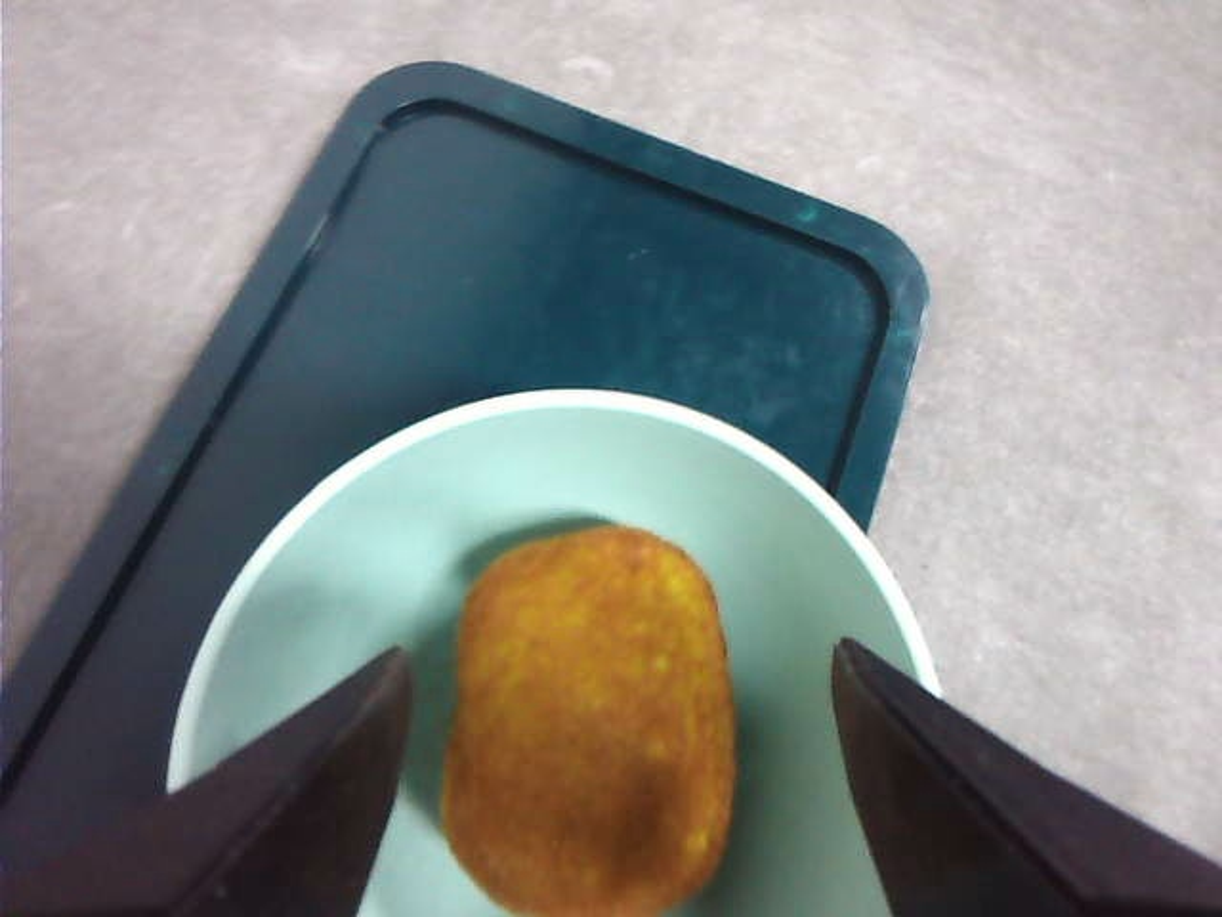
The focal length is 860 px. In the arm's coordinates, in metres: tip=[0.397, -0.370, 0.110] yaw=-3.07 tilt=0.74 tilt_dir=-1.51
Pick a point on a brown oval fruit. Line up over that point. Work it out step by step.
Brown oval fruit: at (587, 793)
Where the gripper would land: (630, 695)
Error right in the picture ≈ -0.008 m
Error up in the picture ≈ -0.015 m
Picture right, in the arm's axes = (cos(yaw), sin(yaw)) = (cos(-3.07), sin(-3.07)) = (-0.997, -0.072)
Picture up, in the arm's axes = (-sin(yaw), cos(yaw)) = (0.072, -0.997)
Move = error right * picture right + error up * picture up = -0.008 * (-0.997, -0.072) + (-0.015) * (0.072, -0.997) = (0.007, 0.016) m
Target = tip + move = (0.397, -0.370) + (0.007, 0.016) = (0.404, -0.354) m
Length of the move = sqrt(0.007^2 + 0.016^2) = 0.017 m
Already lined up (within 0.02 m)? 0.017 < 0.02, so yes
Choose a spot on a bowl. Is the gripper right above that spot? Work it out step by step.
Bowl: at (371, 564)
Where the gripper would land: (630, 695)
Error right in the picture ≈ -0.049 m
Error up in the picture ≈ 0.025 m
Picture right, in the arm's axes = (cos(yaw), sin(yaw)) = (cos(-3.07), sin(-3.07)) = (-0.997, -0.072)
Picture up, in the arm's axes = (-sin(yaw), cos(yaw)) = (0.072, -0.997)
Move = error right * picture right + error up * picture up = -0.049 * (-0.997, -0.072) + 0.025 * (0.072, -0.997) = (0.051, -0.021) m
Target = tip + move = (0.397, -0.370) + (0.051, -0.021) = (0.448, -0.391) m
Length of the move = sqrt(0.051^2 + (-0.021)^2) = 0.055 m
Lined up (within 0.02 m)? 0.055 >= 0.02, so no
